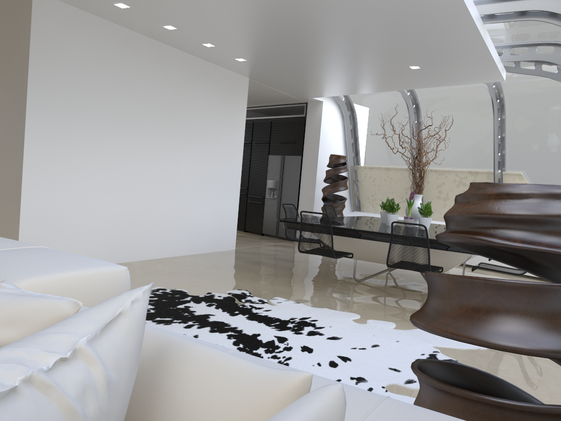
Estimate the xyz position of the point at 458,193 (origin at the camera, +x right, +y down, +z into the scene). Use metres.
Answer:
(3.31, -0.32, 9.03)

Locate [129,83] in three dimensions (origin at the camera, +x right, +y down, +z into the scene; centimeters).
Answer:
(-188, -158, 604)

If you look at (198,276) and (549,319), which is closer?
(549,319)

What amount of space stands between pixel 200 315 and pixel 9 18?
376 cm

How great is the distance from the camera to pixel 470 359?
3.58 m

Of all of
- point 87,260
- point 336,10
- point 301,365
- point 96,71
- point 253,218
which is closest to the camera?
point 87,260

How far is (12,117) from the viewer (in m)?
5.07

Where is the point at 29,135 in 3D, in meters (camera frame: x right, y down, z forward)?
(-2.58, -0.77, 5.01)

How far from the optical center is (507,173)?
8289 mm

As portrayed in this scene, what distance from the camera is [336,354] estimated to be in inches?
134

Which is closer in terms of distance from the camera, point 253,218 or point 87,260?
point 87,260

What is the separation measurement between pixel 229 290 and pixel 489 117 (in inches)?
228

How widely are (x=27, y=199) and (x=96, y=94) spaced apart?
1.46 m

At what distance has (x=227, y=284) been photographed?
5447mm

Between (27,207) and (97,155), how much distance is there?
104 centimetres

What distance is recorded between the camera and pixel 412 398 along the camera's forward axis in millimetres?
2783

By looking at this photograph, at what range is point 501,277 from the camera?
25.3 ft

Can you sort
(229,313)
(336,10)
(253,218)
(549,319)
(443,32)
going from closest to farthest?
(549,319) → (229,313) → (336,10) → (443,32) → (253,218)

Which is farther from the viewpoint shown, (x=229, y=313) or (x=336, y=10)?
(x=336, y=10)

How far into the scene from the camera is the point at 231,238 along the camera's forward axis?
8187mm

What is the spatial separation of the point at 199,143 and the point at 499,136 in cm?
502

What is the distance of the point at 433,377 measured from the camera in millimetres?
1834

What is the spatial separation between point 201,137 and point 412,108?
4.16m
